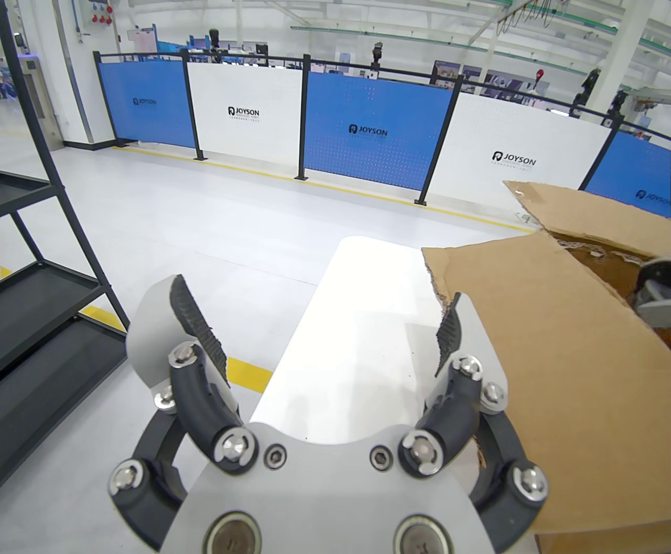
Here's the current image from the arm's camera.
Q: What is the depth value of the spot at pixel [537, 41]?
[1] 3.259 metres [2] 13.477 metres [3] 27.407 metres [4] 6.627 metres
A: 1
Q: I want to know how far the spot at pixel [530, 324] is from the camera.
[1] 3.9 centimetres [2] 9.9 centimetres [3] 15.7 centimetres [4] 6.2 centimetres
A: 3
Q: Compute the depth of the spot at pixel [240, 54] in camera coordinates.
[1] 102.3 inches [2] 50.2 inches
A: 1
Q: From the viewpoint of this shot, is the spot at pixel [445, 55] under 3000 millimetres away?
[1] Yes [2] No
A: 2
